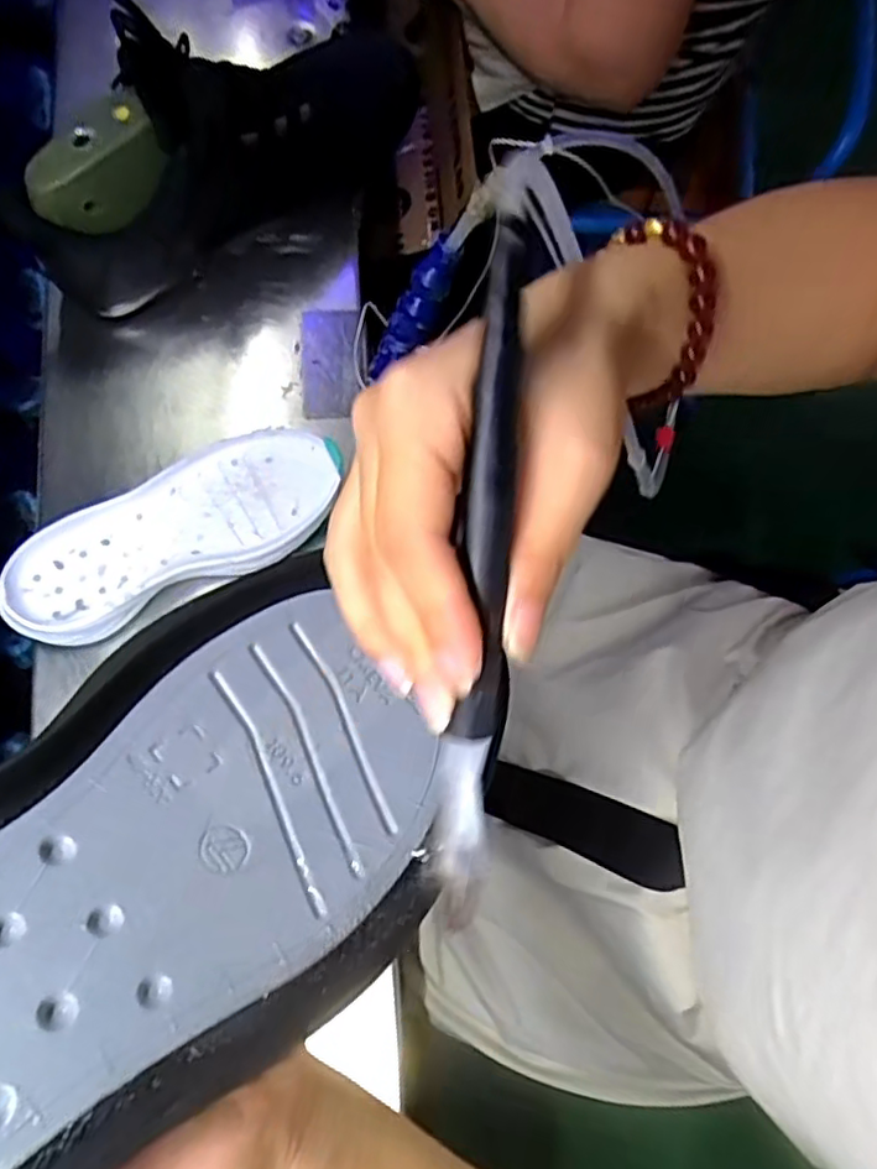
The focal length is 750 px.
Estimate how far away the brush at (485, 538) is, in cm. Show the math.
Edge pixels: (514, 157), (455, 928)
Physical size parallel to the image plane ≈ 19.6 cm
Size in the image = sqrt((514 - 455)^2 + (928 - 157)^2) = 773 px
Depth = focal length * physical size / size in the image = 750 * 19.6 / 773 = 19.0 cm
